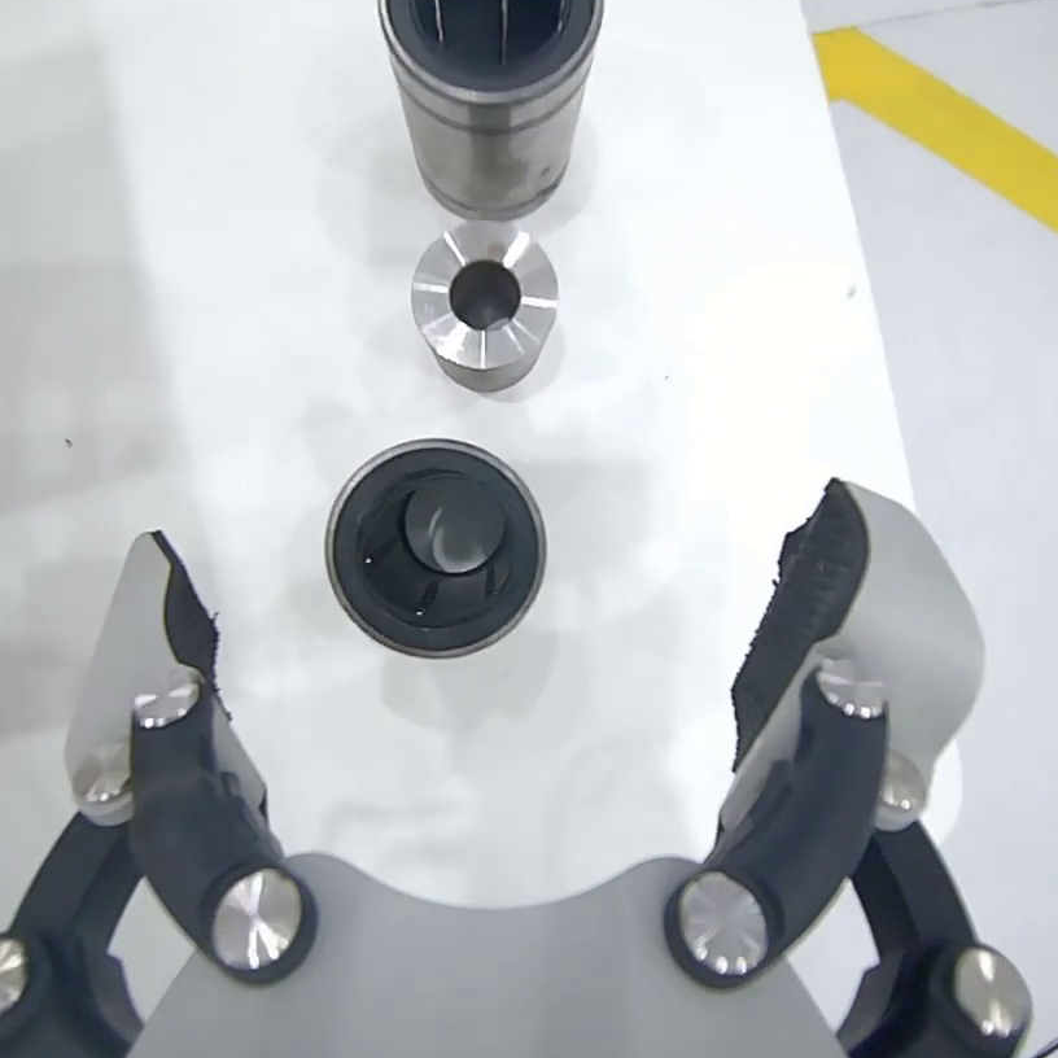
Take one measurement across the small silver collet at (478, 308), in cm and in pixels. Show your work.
Actual span ≈ 3.8 cm
Opposite edges: (424, 340), (552, 267)
Apparent span = √((552 - 424)² + (340 - 267)²) = 147 px
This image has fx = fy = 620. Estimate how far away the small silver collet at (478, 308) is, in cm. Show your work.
Distance = focal length × actual span / apparent span = 620 × 3.8 / 147 = 16.0 cm
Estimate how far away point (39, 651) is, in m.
0.21
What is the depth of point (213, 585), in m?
0.21
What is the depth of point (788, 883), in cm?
6.3
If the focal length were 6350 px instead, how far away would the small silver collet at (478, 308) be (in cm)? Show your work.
Distance = focal length × actual span / apparent span = 6350 × 3.8 / 147 = 164.1 cm
